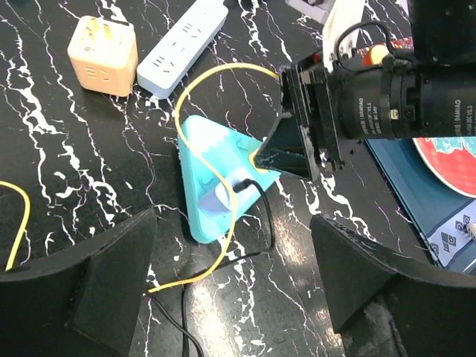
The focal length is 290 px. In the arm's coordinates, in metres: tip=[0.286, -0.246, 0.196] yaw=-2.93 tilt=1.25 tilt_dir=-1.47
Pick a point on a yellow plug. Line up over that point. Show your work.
Yellow plug: pixel (103, 44)
Going straight down, the gripper lands at: (182, 256)
Error right in the picture ≈ -0.108 m
Error up in the picture ≈ 0.199 m
Picture right, in the arm's axes = (cos(yaw), sin(yaw)) = (cos(-2.93), sin(-2.93)) = (-0.978, -0.210)
Picture up, in the arm's axes = (-sin(yaw), cos(yaw)) = (0.210, -0.978)
Move = error right × picture right + error up × picture up = -0.108 × (-0.978, -0.210) + 0.199 × (0.210, -0.978) = (0.147, -0.172) m
New position = tip + move = (0.286, -0.246) + (0.147, -0.172) = (0.433, -0.418) m
Length of the move = √(0.147² + (-0.172)²) = 0.226 m
Lined up before the move (within 0.02 m)? 0.226 ≥ 0.02, so no
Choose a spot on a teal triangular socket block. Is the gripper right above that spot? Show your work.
Teal triangular socket block: pixel (224, 146)
Going straight down, the gripper lands at: (182, 256)
Error right in the picture ≈ 0.030 m
Error up in the picture ≈ 0.114 m
Picture right, in the arm's axes = (cos(yaw), sin(yaw)) = (cos(-2.93), sin(-2.93)) = (-0.978, -0.210)
Picture up, in the arm's axes = (-sin(yaw), cos(yaw)) = (0.210, -0.978)
Move = error right × picture right + error up × picture up = 0.030 × (-0.978, -0.210) + 0.114 × (0.210, -0.978) = (-0.005, -0.118) m
New position = tip + move = (0.286, -0.246) + (-0.005, -0.118) = (0.281, -0.364) m
Length of the move = √((-0.005)² + (-0.118)²) = 0.118 m
Lined up (within 0.02 m)? 0.118 ≥ 0.02, so no
